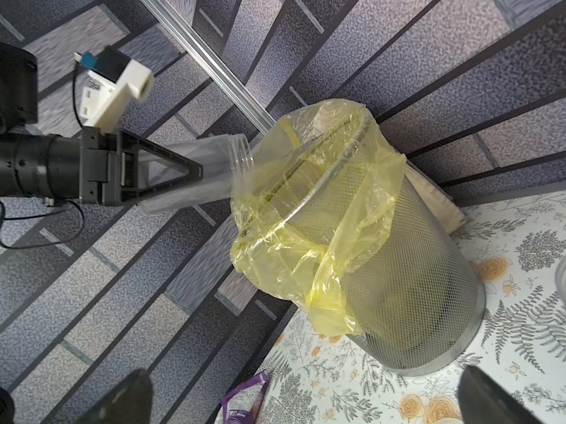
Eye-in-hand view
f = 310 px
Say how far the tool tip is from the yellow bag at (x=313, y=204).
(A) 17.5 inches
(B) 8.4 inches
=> B
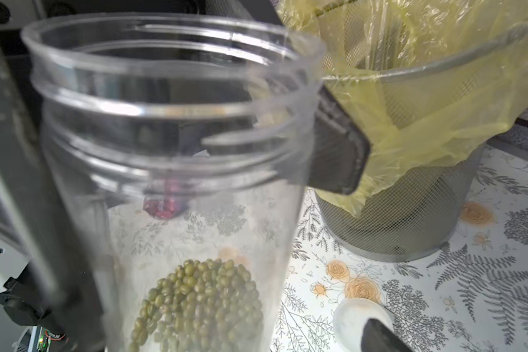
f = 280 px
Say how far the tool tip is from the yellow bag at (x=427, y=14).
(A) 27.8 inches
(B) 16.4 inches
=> B
